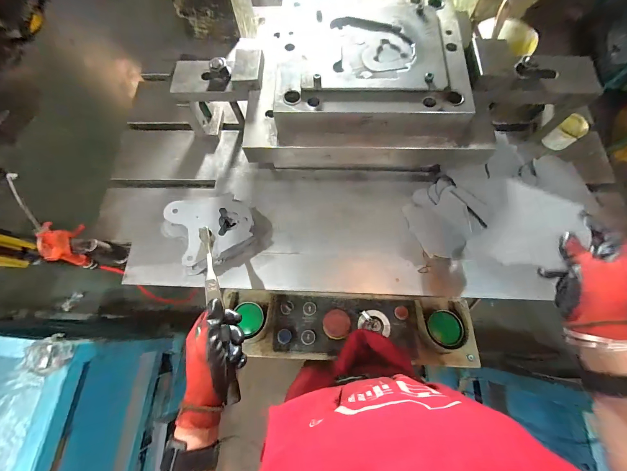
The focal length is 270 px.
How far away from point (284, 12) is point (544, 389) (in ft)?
2.899

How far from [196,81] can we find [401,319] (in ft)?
2.074

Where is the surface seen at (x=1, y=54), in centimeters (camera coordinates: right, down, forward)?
(-177.9, -103.1, 153.3)

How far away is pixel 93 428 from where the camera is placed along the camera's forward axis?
0.640m

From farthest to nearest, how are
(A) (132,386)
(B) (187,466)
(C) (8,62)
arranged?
1. (C) (8,62)
2. (A) (132,386)
3. (B) (187,466)

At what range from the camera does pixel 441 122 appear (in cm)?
43.9

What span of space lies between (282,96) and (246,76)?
0.106m

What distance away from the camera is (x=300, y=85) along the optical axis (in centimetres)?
43.4

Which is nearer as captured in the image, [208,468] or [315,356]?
[208,468]

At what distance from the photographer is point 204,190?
23.43 inches

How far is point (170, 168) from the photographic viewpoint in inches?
23.87

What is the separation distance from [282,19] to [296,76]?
143mm

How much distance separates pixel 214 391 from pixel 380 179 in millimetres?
484

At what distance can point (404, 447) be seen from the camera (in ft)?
0.626

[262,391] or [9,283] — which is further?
[9,283]

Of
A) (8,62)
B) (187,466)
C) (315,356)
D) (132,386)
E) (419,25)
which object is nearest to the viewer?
(187,466)

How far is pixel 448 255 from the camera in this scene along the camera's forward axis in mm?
540

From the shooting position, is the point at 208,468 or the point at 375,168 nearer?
the point at 208,468

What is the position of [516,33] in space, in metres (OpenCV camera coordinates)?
(0.467, -0.465, 0.619)

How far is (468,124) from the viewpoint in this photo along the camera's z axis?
0.437 meters

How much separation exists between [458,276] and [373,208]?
0.218 metres

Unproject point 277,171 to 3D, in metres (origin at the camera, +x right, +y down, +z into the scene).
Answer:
(-0.080, -0.144, 0.601)

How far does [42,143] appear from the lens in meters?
1.764
